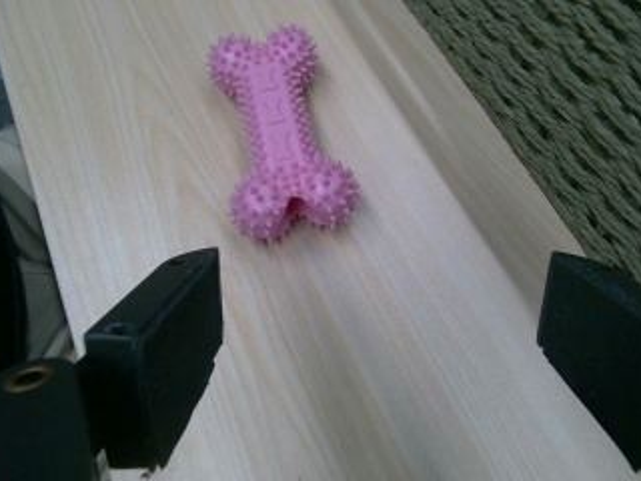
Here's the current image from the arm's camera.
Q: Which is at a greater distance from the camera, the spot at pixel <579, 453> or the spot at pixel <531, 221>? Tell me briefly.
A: I'd go with the spot at pixel <531, 221>.
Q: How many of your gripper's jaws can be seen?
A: Two of my jaws can be seen, one on each side.
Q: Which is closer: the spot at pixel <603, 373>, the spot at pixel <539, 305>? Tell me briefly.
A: the spot at pixel <603, 373>
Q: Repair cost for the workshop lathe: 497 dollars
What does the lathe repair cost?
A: 497 dollars
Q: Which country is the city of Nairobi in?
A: Nairobi is in Kenya.
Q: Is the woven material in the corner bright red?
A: No, it's a dull green.
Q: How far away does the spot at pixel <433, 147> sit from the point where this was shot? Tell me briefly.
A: Close to 23.1 cm.
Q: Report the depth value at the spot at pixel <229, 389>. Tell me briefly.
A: Roughly 18.7 cm from the viewpoint.
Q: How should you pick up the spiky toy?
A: I should close my jaws across its narrow middle section and squeeze gently.
